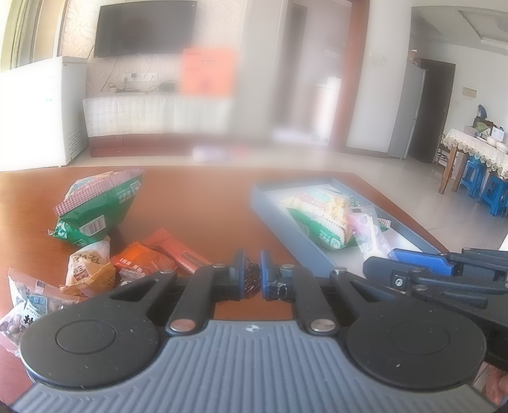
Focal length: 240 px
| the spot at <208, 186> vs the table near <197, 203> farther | spot at <208, 186> |
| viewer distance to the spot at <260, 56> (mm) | 1973 |
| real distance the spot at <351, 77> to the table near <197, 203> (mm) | 2760 |
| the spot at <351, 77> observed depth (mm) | 2372 |
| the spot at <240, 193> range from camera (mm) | 430 |
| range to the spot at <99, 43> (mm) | 1436 |
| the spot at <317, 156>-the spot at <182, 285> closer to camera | spot at <182, 285> |
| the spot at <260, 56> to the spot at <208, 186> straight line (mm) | 2043 |
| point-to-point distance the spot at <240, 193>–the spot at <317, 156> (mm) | 2144 |
